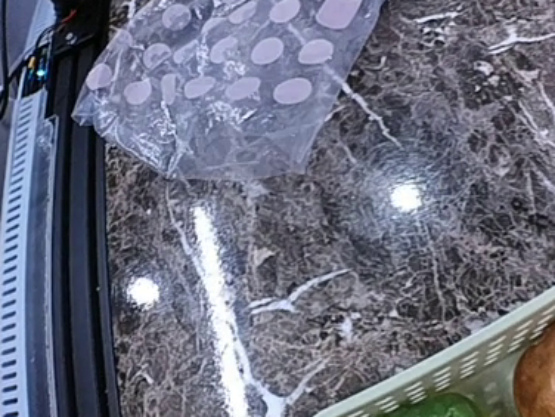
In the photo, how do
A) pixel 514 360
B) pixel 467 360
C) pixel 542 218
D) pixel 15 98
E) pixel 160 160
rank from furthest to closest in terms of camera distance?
pixel 15 98 → pixel 160 160 → pixel 542 218 → pixel 514 360 → pixel 467 360

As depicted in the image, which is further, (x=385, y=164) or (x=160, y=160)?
(x=160, y=160)

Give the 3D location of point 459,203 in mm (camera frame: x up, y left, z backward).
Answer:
(3, -121, -321)

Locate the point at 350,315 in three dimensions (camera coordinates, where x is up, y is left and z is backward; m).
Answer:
(-0.067, -0.046, -0.311)

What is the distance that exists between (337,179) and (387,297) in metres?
0.094

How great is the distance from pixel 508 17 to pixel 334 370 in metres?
0.316

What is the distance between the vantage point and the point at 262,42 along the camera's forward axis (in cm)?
43.7

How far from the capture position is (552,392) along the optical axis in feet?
0.693

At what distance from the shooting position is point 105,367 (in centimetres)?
34.6

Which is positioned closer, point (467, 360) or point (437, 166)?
point (467, 360)

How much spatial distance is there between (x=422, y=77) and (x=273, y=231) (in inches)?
6.56

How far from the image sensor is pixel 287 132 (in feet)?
1.276

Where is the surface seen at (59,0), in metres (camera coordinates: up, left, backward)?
(0.251, 0.269, -0.546)

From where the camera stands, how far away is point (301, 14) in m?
0.441

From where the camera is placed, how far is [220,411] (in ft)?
1.009

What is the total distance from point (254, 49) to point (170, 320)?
24.3 cm

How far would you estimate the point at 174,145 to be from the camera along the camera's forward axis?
16.43 inches

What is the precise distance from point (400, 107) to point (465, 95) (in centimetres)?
5.1

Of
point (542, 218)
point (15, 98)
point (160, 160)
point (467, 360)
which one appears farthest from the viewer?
point (15, 98)

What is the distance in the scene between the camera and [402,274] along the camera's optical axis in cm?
31.3

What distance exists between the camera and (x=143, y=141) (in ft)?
1.405

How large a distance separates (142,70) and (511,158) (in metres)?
0.337

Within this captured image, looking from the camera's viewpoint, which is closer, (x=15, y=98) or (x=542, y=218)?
(x=542, y=218)
